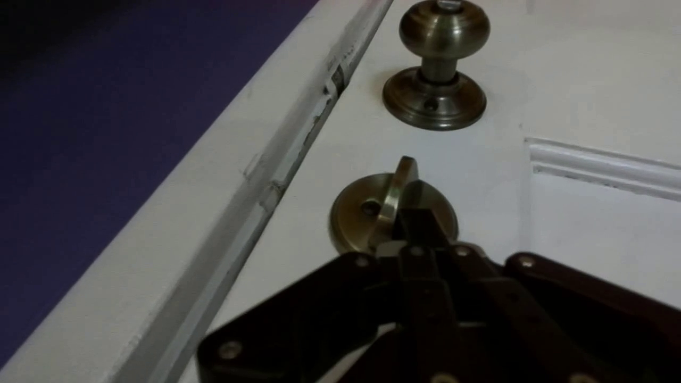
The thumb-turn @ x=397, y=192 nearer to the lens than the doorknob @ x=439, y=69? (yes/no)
Yes.
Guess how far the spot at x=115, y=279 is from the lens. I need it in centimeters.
About 15.2 centimeters.
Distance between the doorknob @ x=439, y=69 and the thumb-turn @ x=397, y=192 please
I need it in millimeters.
About 105 millimeters.
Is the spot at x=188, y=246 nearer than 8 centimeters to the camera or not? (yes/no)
No.
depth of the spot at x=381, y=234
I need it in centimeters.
About 17.4 centimeters.
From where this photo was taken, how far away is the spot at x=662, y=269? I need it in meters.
About 0.202 meters.
